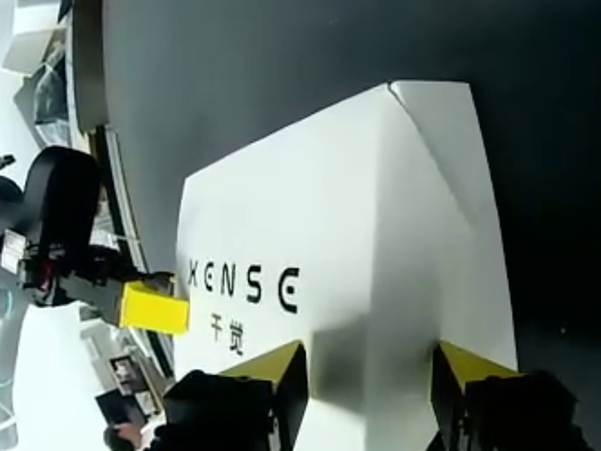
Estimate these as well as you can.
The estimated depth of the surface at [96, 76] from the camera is 169.7 cm.
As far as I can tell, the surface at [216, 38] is 26.5 cm from the camera.
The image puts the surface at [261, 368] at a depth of 9.9 cm.
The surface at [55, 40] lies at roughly 241.5 cm from the camera.
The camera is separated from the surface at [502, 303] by 12.4 cm.
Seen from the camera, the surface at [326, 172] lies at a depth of 12.6 cm.
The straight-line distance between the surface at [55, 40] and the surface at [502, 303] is 349.7 cm.
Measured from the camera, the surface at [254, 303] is 16.5 cm away.
